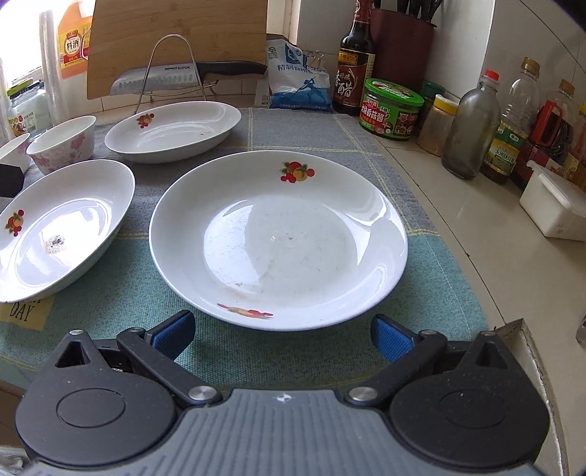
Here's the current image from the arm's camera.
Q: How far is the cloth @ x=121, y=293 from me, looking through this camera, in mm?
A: 160 millimetres
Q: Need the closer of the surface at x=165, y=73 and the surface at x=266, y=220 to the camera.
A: The surface at x=266, y=220
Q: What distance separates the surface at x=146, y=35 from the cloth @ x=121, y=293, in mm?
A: 466 millimetres
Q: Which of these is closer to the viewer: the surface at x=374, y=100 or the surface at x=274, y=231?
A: The surface at x=274, y=231
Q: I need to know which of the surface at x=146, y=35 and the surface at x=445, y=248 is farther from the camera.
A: The surface at x=146, y=35
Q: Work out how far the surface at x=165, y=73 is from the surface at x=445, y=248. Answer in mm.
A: 488 millimetres
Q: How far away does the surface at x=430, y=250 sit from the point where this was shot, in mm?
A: 209 millimetres
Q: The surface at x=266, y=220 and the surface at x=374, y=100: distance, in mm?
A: 292 millimetres
